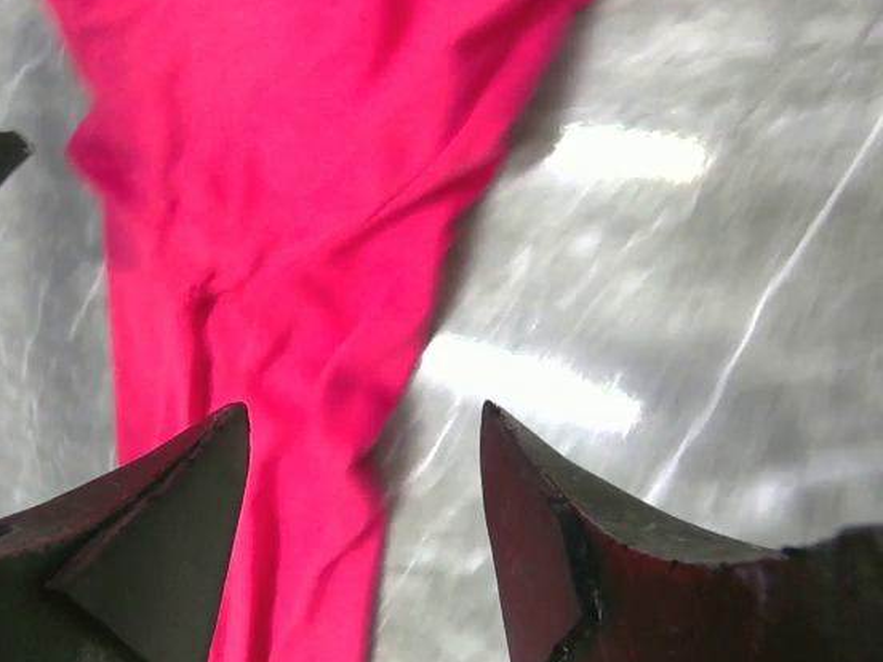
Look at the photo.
### Distance the end effector must still advance to draw even with the red cloth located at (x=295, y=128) (m)? Digits only.
0.142

### Which way should I jog the tool to line it up with the red cloth, left or right?
left

